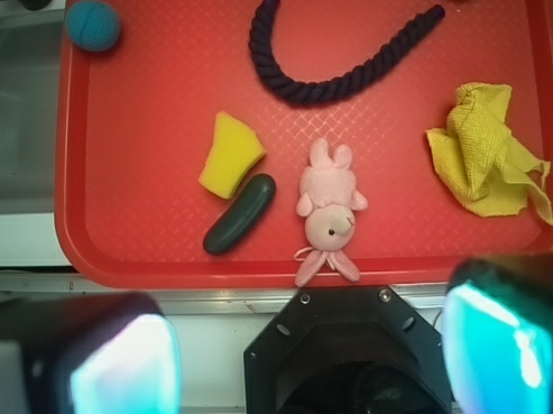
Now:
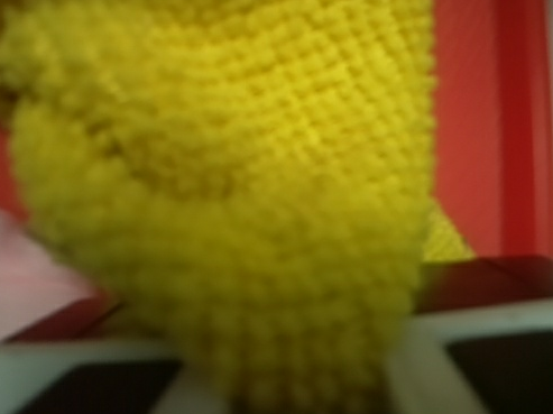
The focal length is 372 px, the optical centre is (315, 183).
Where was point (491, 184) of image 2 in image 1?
[543, 121]
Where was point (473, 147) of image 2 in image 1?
[532, 102]
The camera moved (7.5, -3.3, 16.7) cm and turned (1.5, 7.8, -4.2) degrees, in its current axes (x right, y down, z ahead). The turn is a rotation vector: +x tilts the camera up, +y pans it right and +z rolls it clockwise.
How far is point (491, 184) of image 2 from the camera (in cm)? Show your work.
Same point in image 1: (543, 121)
Lens distortion: too large to triangulate
Depth ~ 16.7 cm
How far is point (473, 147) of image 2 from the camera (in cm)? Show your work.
Same point in image 1: (532, 102)
Lens distortion: too large to triangulate
Depth ~ 16.7 cm
